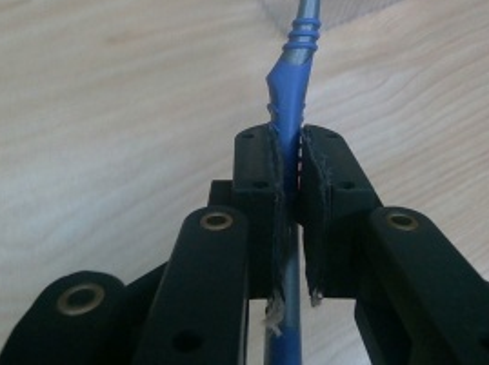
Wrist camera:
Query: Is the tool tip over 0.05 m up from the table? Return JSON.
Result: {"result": true}
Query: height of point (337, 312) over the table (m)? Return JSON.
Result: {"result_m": 0.000}
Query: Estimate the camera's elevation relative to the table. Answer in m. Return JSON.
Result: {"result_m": 0.200}
